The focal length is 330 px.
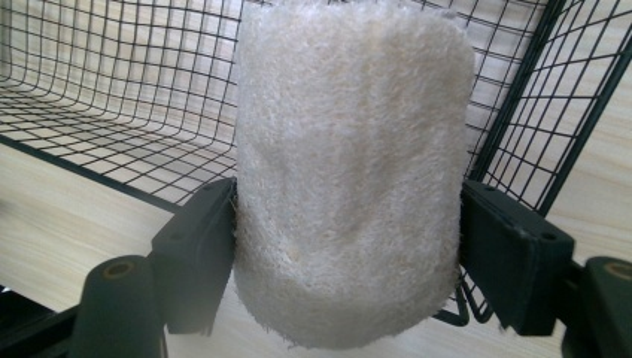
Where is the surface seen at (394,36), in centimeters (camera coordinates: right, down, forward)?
(1.5, -2.7, 6.1)

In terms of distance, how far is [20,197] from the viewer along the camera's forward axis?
0.928 ft

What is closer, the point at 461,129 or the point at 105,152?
the point at 461,129

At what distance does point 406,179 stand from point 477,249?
3.2cm

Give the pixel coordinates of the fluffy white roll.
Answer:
(351,170)

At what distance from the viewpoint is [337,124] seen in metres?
0.065

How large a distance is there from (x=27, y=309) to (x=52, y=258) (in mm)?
260

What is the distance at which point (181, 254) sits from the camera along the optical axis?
6.4cm

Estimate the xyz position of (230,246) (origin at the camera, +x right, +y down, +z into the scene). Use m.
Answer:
(-0.023, 0.018, 0.087)

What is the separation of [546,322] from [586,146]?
14.2 cm

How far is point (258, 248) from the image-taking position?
80 millimetres

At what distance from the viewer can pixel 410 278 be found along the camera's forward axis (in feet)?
0.251

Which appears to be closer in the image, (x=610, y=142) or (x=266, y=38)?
(x=266, y=38)

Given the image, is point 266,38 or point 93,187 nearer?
point 266,38

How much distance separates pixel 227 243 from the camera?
0.085 metres

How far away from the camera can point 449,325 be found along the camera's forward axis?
207mm

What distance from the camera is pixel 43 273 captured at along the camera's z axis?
296 millimetres

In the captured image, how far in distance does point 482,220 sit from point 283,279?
0.051 m
